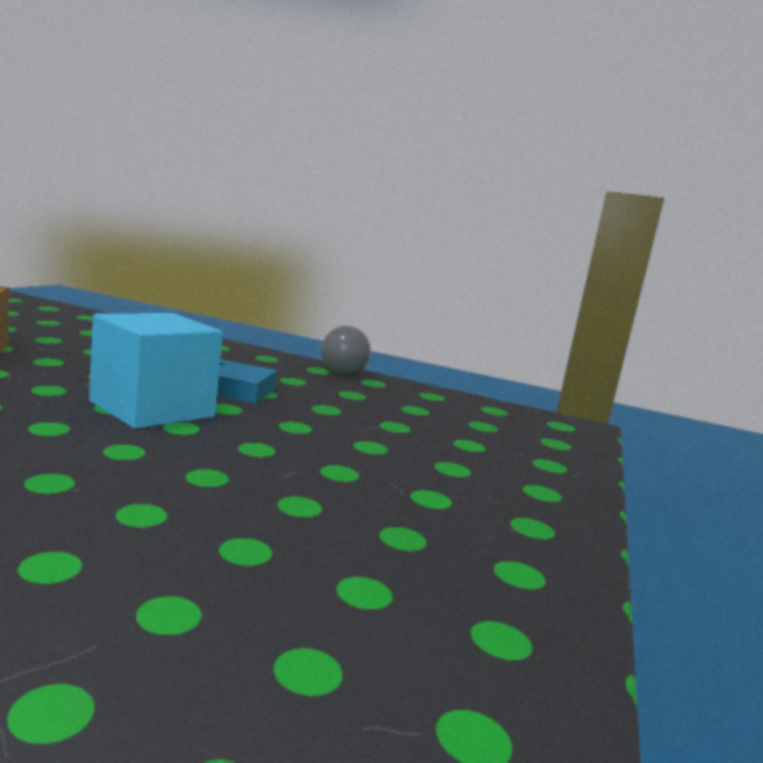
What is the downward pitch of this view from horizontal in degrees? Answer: About 14°
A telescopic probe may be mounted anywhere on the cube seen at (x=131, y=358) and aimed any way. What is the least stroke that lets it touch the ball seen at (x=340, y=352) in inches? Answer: About 5.8 in
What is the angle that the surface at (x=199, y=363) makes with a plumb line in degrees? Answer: About 0°
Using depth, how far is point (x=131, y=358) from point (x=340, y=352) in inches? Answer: About 8.3 in
